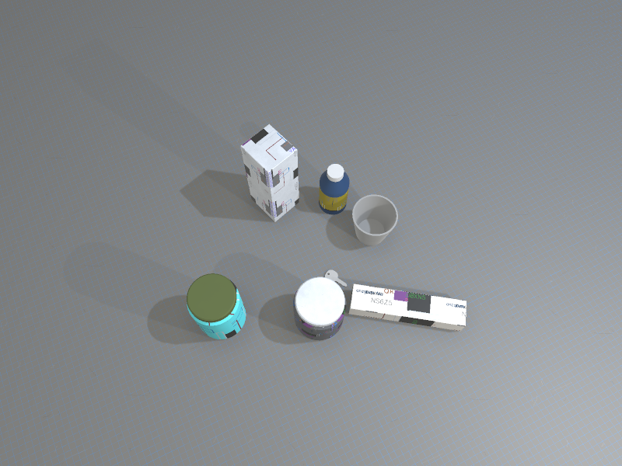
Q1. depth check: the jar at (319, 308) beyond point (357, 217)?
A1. no

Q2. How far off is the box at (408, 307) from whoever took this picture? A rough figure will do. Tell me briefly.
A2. Close to 95 centimetres.

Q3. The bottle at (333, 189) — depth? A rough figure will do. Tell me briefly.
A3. Maybe 98 centimetres.

